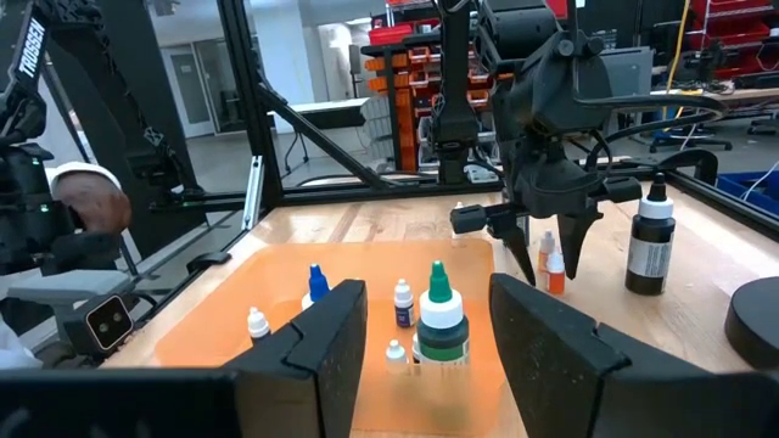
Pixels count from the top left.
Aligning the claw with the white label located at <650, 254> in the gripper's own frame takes 9.4 inches right and 4.2 inches down.
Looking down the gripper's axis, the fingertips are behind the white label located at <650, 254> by 9.7 inches.
